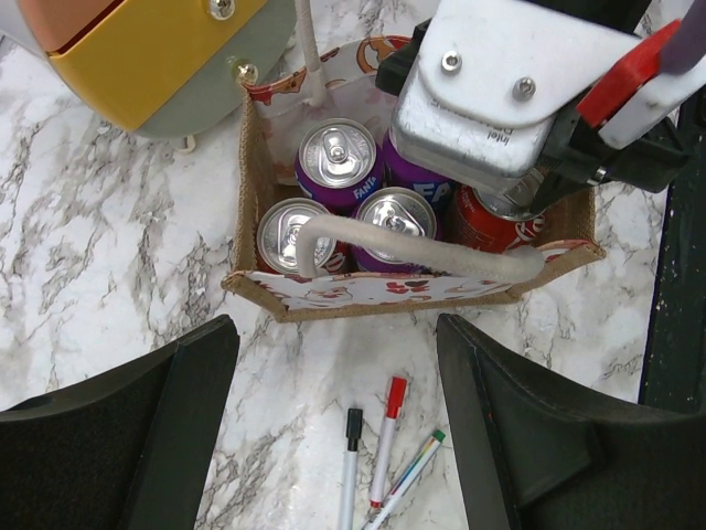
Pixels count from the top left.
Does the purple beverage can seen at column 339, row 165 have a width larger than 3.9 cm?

Yep

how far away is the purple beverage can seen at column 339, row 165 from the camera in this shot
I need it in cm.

30.0 cm

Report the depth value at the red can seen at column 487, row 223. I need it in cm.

28.0 cm

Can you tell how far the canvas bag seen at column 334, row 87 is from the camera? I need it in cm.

31.2 cm

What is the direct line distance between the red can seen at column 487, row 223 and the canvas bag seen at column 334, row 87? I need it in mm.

147 mm

